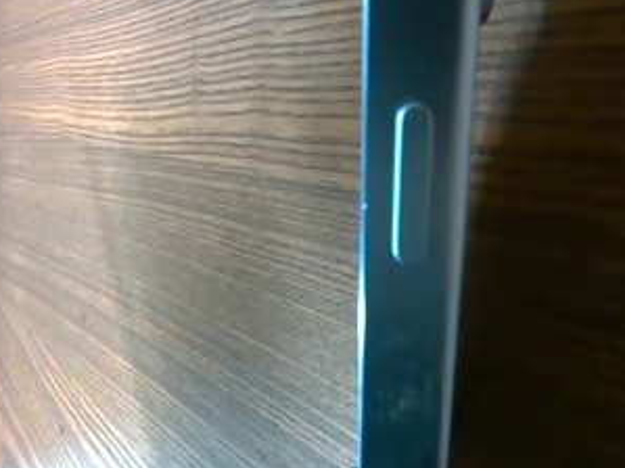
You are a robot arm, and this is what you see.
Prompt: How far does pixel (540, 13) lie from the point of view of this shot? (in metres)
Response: 0.105 metres.

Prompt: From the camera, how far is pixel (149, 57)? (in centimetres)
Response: 25.0 centimetres.

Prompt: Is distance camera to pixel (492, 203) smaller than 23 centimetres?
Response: Yes.

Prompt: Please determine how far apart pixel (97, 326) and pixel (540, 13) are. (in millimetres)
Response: 258 millimetres.

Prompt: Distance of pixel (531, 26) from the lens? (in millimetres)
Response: 107 millimetres.

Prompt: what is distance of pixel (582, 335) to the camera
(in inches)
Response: 3.9 inches.

